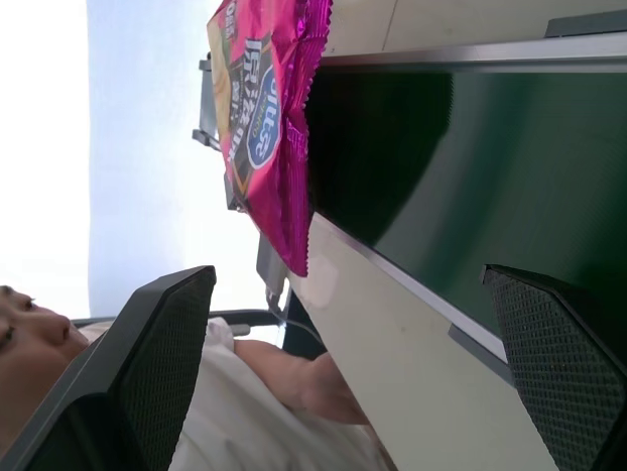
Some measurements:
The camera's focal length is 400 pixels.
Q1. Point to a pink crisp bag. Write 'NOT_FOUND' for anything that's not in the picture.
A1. (x=267, y=116)

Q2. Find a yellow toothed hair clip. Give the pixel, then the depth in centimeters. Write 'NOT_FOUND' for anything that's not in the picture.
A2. NOT_FOUND

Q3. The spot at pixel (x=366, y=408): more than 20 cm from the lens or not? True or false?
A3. True

